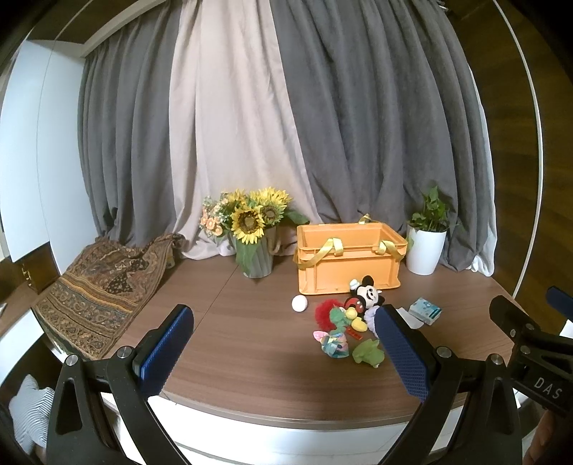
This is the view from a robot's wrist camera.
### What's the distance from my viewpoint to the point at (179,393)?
The camera is 29.3 cm from the point at (179,393).

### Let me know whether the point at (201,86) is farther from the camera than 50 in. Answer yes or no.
no

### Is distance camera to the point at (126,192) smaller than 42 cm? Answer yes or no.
no

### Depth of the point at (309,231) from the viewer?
Roughly 67.1 cm.

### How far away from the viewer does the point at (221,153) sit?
Roughly 65.7 cm from the viewpoint.

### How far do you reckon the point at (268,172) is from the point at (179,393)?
roughly 66.4 cm

